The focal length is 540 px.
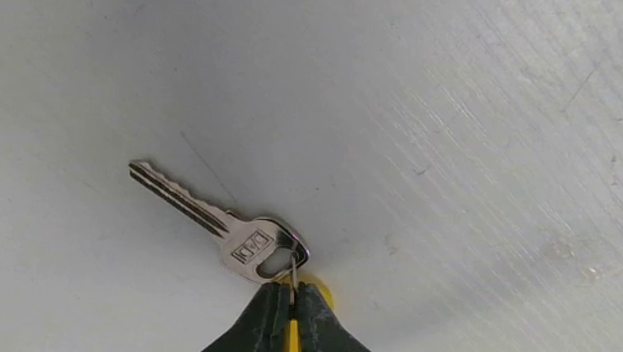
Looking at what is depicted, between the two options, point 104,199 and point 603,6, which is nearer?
point 603,6

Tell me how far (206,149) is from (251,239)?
0.095 ft

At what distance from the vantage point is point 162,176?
0.461ft

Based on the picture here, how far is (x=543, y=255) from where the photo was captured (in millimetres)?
138

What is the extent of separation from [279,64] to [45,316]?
0.133m

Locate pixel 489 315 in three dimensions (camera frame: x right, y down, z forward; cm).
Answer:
(5.1, 4.0, 15.3)

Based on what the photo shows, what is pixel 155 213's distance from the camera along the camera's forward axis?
0.149 metres

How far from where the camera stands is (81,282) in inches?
6.77

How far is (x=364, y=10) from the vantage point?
10.9 centimetres

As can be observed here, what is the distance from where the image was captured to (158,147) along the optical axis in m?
0.135

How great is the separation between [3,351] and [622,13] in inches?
8.99

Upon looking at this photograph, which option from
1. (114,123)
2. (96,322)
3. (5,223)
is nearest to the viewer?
(114,123)

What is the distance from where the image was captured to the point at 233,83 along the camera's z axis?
12.3cm

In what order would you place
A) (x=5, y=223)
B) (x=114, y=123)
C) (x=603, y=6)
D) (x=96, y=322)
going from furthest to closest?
1. (x=96, y=322)
2. (x=5, y=223)
3. (x=114, y=123)
4. (x=603, y=6)

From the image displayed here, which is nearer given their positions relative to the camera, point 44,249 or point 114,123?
point 114,123

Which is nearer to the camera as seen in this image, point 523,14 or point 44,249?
point 523,14

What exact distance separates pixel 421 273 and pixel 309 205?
0.037 metres

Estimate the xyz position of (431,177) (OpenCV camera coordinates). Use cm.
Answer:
(2.8, 0.0, 12.9)

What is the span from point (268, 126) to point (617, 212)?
0.276 ft

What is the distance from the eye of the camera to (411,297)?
0.505ft

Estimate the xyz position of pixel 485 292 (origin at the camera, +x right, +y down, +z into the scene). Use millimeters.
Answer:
(48, 33, 149)

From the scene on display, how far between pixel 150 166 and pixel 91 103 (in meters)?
0.021

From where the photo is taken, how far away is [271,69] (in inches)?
4.69
